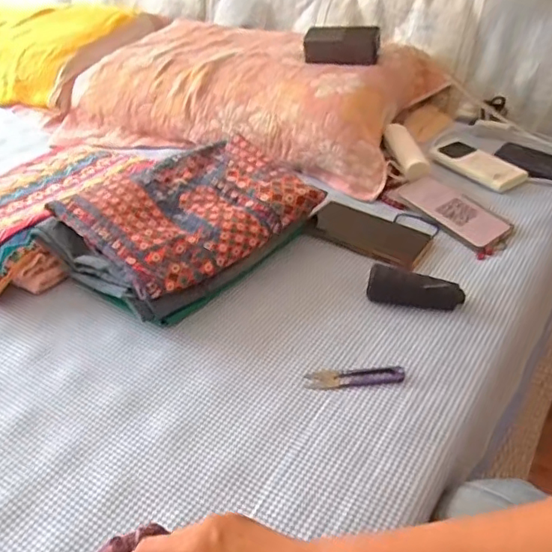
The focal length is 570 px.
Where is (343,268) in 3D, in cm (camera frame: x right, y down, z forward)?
(8.8, -1.0, 74.4)

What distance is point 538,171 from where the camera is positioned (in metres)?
0.895

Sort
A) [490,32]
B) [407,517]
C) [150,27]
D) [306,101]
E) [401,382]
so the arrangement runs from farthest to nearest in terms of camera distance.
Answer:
[150,27] > [490,32] > [306,101] > [401,382] > [407,517]

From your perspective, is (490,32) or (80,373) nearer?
(80,373)

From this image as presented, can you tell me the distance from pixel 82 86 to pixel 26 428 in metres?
0.812

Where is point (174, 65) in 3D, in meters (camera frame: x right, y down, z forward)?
(-0.188, -0.392, 1.061)

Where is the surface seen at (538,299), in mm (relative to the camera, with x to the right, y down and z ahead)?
(352, 32, 767)

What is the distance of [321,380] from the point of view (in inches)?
23.09

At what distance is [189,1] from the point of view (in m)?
1.361

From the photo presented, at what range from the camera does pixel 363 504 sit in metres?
0.528

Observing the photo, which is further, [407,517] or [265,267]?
[265,267]

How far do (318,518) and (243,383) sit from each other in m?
0.151

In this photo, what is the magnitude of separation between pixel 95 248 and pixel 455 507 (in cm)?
46.5

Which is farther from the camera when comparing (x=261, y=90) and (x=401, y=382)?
(x=261, y=90)

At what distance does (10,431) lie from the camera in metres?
0.549

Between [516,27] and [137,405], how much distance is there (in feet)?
2.978

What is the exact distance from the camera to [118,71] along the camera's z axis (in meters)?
1.100

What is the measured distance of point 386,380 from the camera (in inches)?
23.02

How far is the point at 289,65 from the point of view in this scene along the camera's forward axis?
101.3cm

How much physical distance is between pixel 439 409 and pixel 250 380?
7.66 inches

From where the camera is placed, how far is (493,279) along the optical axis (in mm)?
727

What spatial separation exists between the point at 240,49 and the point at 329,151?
33.8 centimetres

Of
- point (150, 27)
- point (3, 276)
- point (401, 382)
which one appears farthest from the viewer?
point (150, 27)
